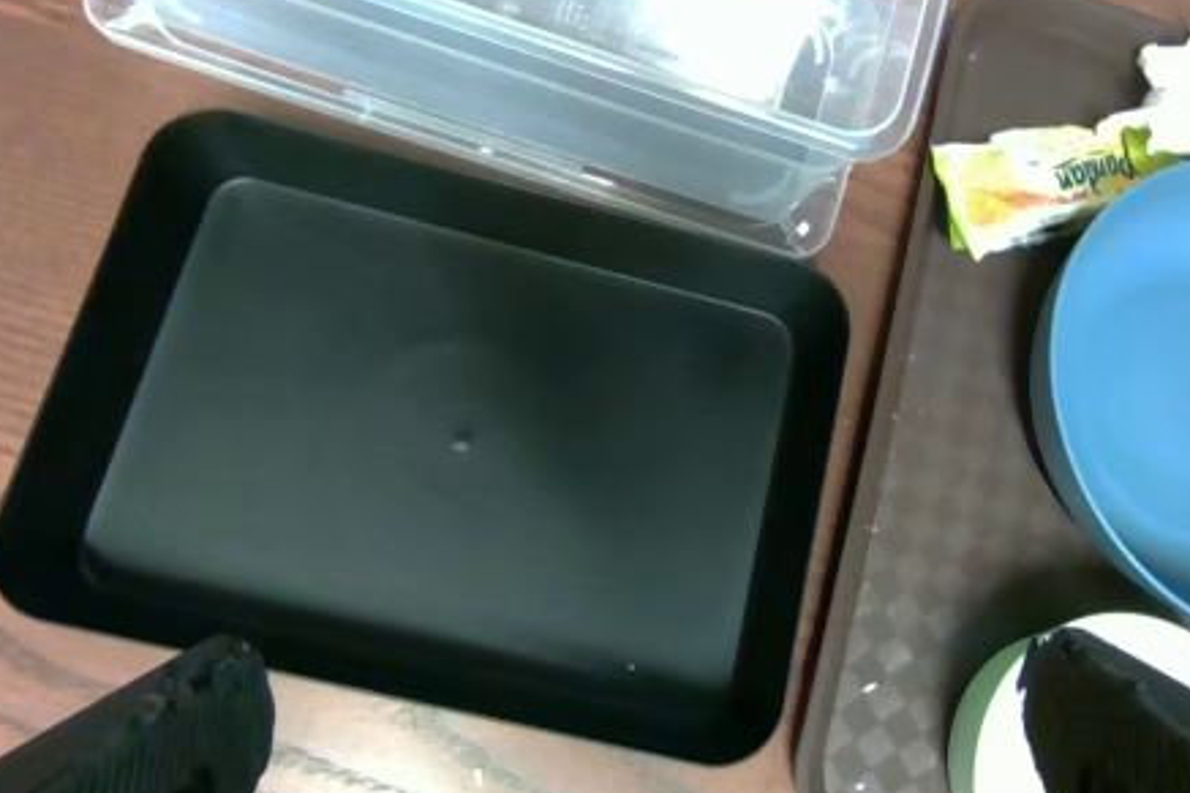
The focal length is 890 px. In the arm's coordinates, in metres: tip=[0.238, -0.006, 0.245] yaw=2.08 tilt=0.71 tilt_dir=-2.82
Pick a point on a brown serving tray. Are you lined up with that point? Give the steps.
Brown serving tray: pixel (970, 565)
Where the gripper would land if lowered vertically: (535, 613)
Gap right in the image ≈ 0.177 m
Gap up in the image ≈ 0.019 m
Image right, in the arm's axes = (cos(yaw), sin(yaw)) = (cos(2.08), sin(2.08)) = (-0.487, 0.873)
Image up, in the arm's axes = (-sin(yaw), cos(yaw)) = (-0.873, -0.487)
Move = gap right × image right + gap up × image up = 0.177 × (-0.487, 0.873) + 0.019 × (-0.873, -0.487) = (-0.103, 0.145) m
Target = tip + move = (0.238, -0.006) + (-0.103, 0.145) = (0.135, 0.139) m
Length of the move = √((-0.103)² + 0.145²) = 0.178 m
Lined up (within 0.02 m)? 0.178 ≥ 0.02, so no
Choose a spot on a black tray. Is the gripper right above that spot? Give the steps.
Black tray: pixel (426, 451)
Where the gripper would land if lowered vertically: (535, 613)
Gap right in the image ≈ -0.045 m
Gap up in the image ≈ 0.061 m
Image right, in the arm's axes = (cos(yaw), sin(yaw)) = (cos(2.08), sin(2.08)) = (-0.487, 0.873)
Image up, in the arm's axes = (-sin(yaw), cos(yaw)) = (-0.873, -0.487)
Move = gap right × image right + gap up × image up = -0.045 × (-0.487, 0.873) + 0.061 × (-0.873, -0.487) = (-0.031, -0.069) m
Target = tip + move = (0.238, -0.006) + (-0.031, -0.069) = (0.207, -0.075) m
Length of the move = √((-0.031)² + (-0.069)²) = 0.076 m
Lined up (within 0.02 m)? 0.076 ≥ 0.02, so no
